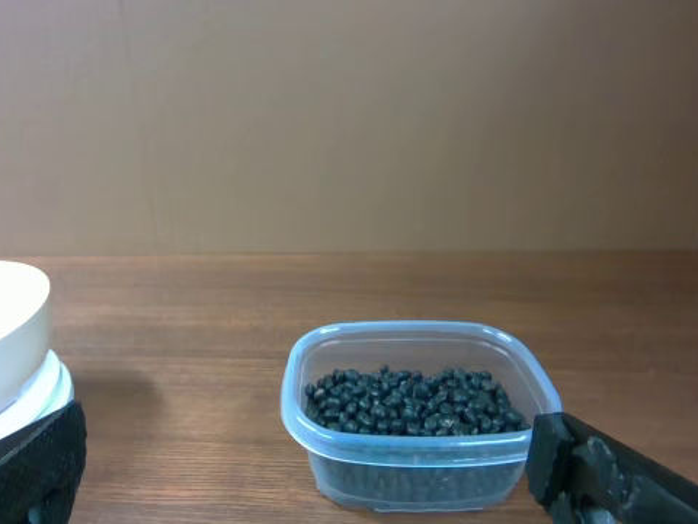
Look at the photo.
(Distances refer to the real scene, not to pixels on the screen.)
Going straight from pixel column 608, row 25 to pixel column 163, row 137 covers 0.52 meters.
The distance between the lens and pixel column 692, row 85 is 0.56 meters.
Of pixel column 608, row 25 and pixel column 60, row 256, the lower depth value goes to pixel column 608, row 25.
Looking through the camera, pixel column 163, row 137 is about 0.56 meters away.
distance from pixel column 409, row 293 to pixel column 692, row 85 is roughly 0.40 meters
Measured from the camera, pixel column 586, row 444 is 0.08 meters away.
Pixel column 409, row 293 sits 0.54 meters from the camera.
